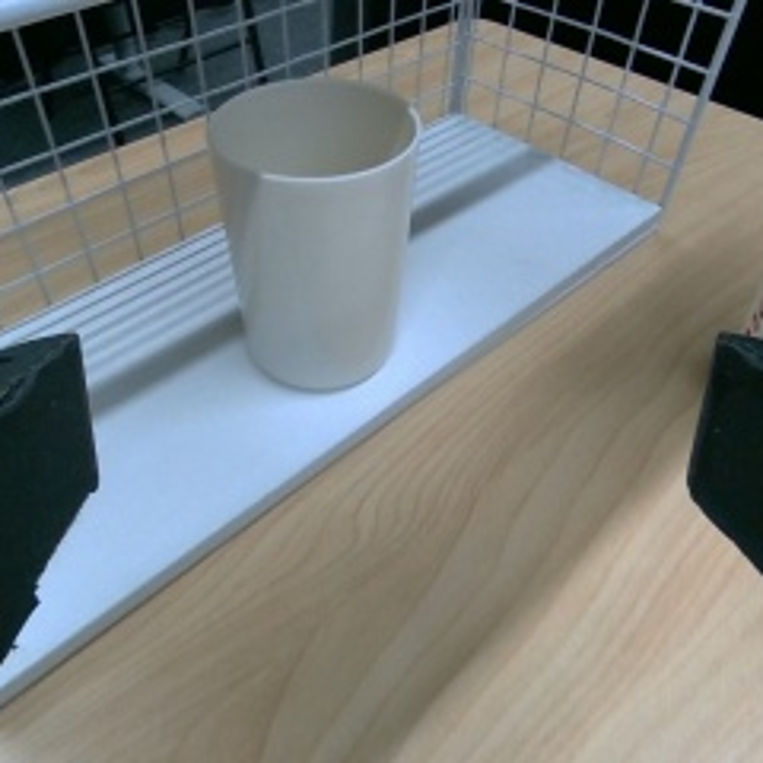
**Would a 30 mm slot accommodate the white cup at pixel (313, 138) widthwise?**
nope

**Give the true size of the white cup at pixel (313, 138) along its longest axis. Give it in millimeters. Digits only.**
115

